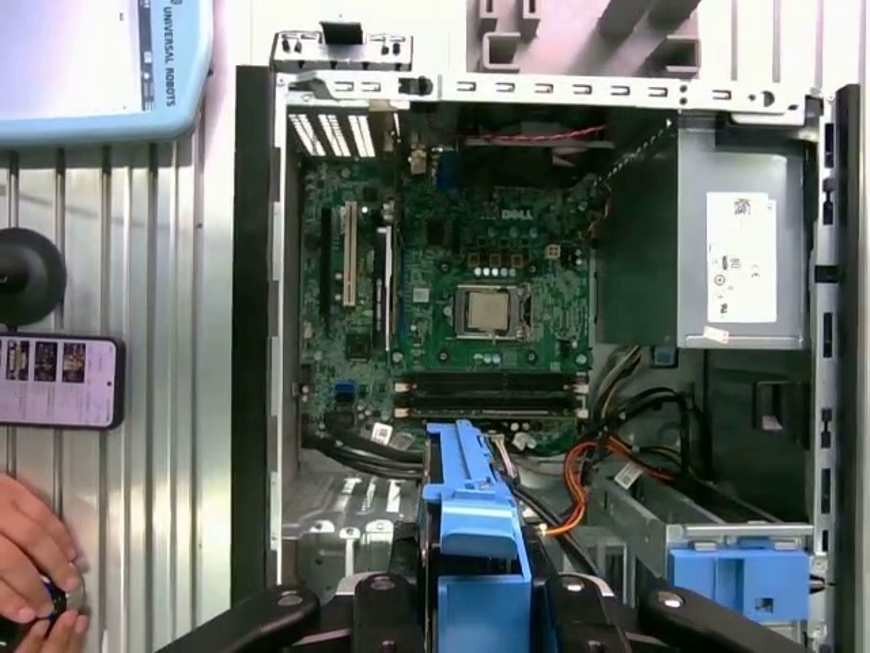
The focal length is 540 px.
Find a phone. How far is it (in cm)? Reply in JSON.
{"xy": [61, 381], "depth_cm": 45.0}
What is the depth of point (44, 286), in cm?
45.6
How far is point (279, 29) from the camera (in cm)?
46.9
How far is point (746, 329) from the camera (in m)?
0.321
